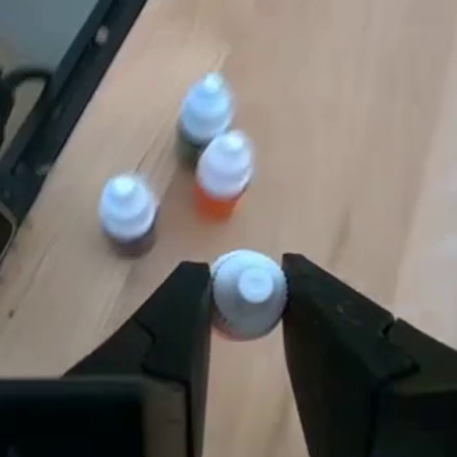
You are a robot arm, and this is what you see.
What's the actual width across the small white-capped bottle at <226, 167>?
1.8cm
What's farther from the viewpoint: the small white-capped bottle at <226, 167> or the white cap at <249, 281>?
The small white-capped bottle
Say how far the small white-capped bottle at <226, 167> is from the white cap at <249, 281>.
7.3cm
